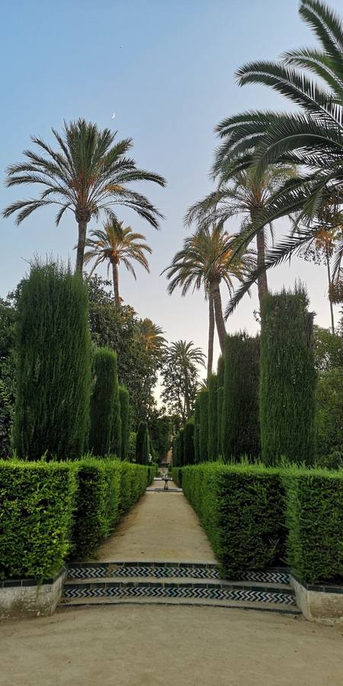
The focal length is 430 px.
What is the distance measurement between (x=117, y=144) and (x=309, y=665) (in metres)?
14.2

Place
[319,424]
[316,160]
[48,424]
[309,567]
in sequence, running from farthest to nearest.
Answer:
[319,424], [316,160], [48,424], [309,567]

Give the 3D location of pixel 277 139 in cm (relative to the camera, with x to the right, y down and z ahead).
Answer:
(224, -429, 895)

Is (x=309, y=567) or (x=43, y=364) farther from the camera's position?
(x=43, y=364)

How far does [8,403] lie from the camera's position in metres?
10.3

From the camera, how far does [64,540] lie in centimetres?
480

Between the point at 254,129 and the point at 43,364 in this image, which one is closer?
the point at 43,364

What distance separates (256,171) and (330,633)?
774 cm

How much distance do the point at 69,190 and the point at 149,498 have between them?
490 inches

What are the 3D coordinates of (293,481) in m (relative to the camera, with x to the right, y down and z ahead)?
(1.44, 1.64, 5.05)

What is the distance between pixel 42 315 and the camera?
6.53 metres

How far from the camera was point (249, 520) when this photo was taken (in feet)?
17.8

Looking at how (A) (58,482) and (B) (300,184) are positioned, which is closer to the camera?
(A) (58,482)

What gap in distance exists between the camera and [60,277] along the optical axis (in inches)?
272

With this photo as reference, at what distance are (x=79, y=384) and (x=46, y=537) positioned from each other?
2.44m

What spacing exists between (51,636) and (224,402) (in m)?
6.83

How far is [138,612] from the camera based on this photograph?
459cm

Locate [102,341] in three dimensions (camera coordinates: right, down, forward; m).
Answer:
(-3.13, -0.09, 19.31)

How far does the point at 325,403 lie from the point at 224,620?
919 cm

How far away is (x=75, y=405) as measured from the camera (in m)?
6.41

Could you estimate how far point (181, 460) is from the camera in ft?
93.4

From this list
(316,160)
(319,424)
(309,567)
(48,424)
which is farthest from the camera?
(319,424)

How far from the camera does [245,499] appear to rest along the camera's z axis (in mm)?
5480
